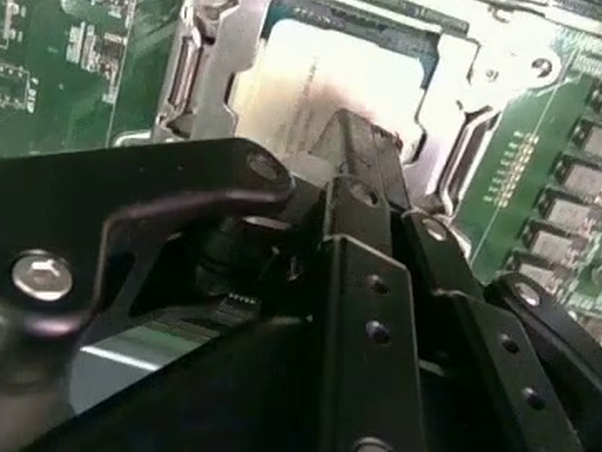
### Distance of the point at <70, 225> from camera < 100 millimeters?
yep

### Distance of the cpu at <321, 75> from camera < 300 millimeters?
yep

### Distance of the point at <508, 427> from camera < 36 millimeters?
nope

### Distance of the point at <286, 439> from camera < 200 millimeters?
yep

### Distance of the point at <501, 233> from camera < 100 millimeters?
nope

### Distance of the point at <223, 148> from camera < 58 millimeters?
nope

